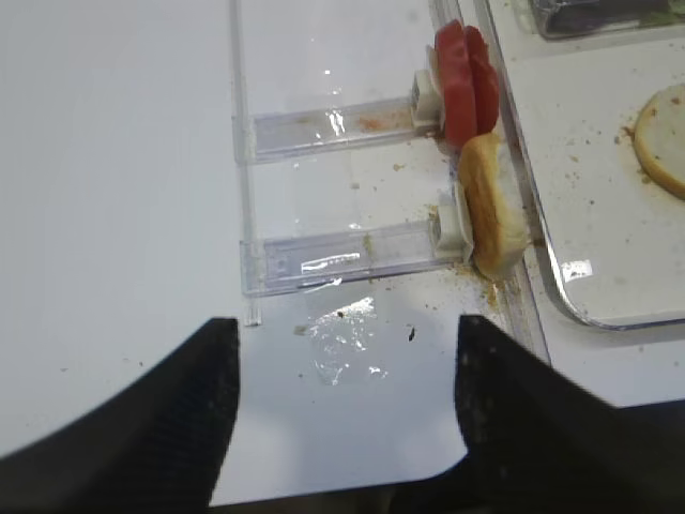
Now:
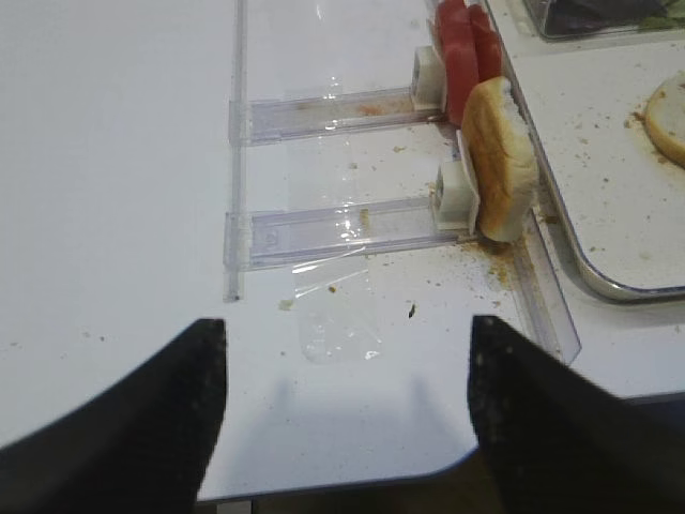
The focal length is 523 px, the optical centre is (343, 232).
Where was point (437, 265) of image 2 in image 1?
[434, 289]
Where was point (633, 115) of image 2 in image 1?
[623, 129]
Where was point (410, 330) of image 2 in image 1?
[410, 352]
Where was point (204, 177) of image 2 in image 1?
[216, 199]
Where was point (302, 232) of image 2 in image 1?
[311, 257]
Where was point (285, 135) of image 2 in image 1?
[289, 152]
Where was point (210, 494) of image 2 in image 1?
[248, 498]
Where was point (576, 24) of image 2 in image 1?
[576, 22]
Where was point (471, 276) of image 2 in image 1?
[464, 301]
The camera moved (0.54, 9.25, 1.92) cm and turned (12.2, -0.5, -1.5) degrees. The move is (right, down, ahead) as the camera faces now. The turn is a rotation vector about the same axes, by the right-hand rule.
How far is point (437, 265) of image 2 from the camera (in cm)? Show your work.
Match in image 1: (434, 289)
Lens distortion: small
Without the rotation = (434, 289) rotated by (-12.2, 0.5, 1.5) degrees = (440, 409)
Shift in y = 409 - 265 = 144 px
Pixels from centre = 409 - 232 = 177 px
Depth = (focal length * move down - pixels from centre * move ahead) / shift = (523 * 9.25 - 177 * 1.92) / 144 = (4837.75 - 339.84) / 144 = 4497.91 / 144 = 31.2 cm
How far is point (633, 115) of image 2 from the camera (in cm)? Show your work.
Match in image 1: (623, 129)
Lens distortion: small
Without the rotation = (623, 129) rotated by (-12.2, 0.5, 1.5) degrees = (625, 249)
Shift in y = 249 - 115 = 134 px
Pixels from centre = 249 - 232 = 17 px
Depth = (focal length * move down - pixels from centre * move ahead) / shift = (523 * 9.25 - 17 * 1.92) / 134 = (4837.75 - 32.64) / 134 = 4805.11 / 134 = 35.9 cm
